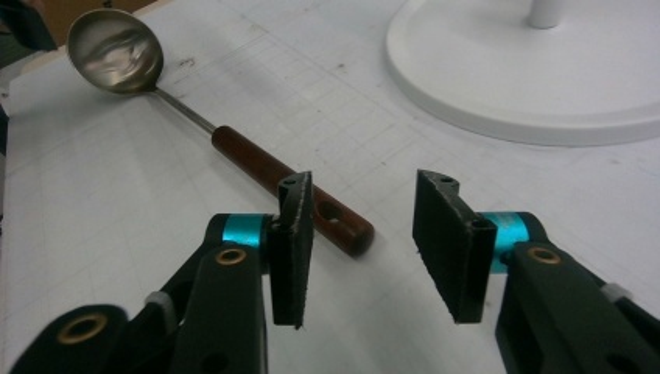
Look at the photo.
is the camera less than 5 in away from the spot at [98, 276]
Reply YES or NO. NO.
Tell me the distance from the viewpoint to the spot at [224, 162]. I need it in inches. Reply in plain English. The picture puts the spot at [224, 162] at a depth of 8.7 in.
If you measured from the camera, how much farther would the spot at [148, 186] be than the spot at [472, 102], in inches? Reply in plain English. From the camera, the spot at [148, 186] is more distant than the spot at [472, 102] by 1.2 in.
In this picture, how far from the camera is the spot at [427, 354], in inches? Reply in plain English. By my estimate, the spot at [427, 354] is 5.1 in from the camera.
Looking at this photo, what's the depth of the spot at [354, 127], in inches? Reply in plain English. In this image, the depth of the spot at [354, 127] is roughly 8.5 in.
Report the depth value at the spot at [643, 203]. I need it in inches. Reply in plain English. Seen from the camera, the spot at [643, 203] lies at a depth of 5.8 in.
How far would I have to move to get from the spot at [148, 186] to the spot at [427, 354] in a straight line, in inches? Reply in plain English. Straight-line distance, the spot at [148, 186] to the spot at [427, 354]: 7.6 in.
